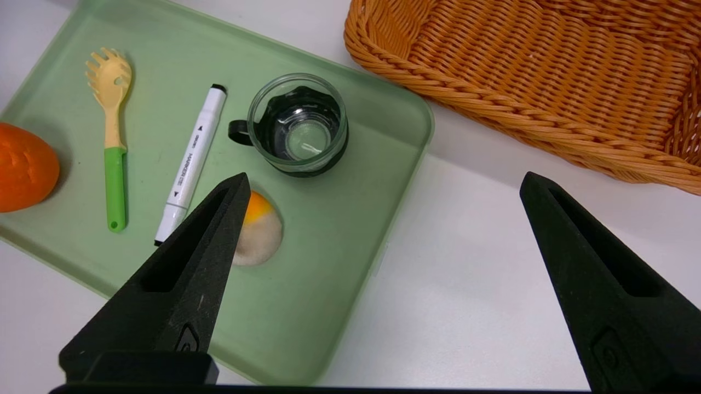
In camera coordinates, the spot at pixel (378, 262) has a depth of 29.3cm.
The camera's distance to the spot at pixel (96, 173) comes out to 32.8cm.
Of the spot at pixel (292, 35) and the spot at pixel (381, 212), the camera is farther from the spot at pixel (292, 35).
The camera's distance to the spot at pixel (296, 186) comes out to 31.2cm.
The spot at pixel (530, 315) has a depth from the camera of 27.7cm.
